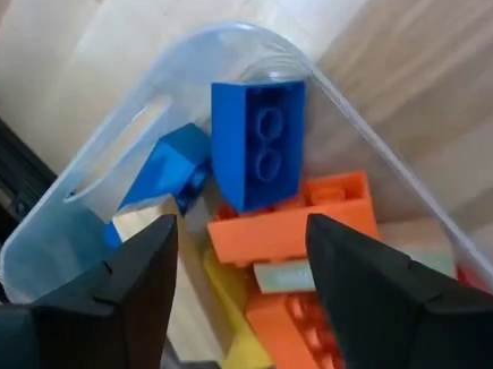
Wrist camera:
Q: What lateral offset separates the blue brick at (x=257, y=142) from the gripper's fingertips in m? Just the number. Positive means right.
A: 0.008
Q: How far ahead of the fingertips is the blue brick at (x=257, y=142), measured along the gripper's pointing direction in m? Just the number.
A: 0.034
